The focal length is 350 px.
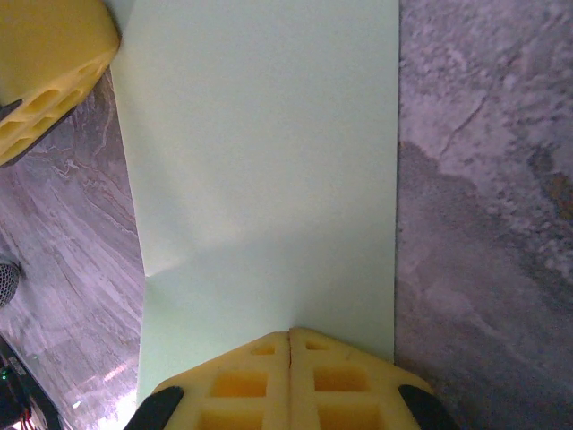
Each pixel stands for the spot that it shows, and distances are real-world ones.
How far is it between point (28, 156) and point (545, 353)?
23.9 centimetres

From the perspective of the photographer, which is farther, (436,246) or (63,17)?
(63,17)

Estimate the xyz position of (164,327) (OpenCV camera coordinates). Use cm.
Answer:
(-4.8, 4.4, 13.6)

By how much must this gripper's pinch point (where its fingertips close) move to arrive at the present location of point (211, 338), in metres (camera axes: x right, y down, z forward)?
(-0.026, 0.005, 0.023)

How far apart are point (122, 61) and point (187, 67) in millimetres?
33

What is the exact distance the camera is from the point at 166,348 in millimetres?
139

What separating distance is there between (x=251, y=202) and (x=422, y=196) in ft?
0.144

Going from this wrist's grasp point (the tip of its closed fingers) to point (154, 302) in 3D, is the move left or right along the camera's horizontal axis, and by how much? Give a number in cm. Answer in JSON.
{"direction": "left", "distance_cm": 5.4}

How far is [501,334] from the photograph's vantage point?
0.197 feet

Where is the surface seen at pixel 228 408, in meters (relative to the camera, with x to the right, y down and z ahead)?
(-0.010, 0.032, 0.058)

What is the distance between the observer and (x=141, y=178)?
0.122 meters

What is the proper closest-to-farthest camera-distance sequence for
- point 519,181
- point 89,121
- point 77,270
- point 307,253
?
point 519,181 → point 307,253 → point 89,121 → point 77,270

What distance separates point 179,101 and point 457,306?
86 millimetres

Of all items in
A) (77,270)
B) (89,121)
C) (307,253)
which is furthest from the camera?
(77,270)

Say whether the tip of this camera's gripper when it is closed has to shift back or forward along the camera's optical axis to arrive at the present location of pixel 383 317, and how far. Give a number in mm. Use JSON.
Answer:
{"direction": "back", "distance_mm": 19}

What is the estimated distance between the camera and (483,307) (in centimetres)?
6.1

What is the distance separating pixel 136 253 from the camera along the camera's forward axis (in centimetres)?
14.1

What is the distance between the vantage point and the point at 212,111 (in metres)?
0.091

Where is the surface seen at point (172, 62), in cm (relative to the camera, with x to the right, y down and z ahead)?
(-3.2, -4.2, 9.5)

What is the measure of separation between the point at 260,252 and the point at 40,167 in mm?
160

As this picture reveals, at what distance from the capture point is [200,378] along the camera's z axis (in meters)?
0.067

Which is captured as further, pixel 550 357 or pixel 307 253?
pixel 307 253

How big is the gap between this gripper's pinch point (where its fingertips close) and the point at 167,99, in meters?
0.078

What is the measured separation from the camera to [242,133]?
86 mm

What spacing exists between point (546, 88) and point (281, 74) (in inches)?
1.86

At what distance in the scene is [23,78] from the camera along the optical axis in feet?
0.278

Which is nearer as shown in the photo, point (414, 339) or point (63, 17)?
point (414, 339)
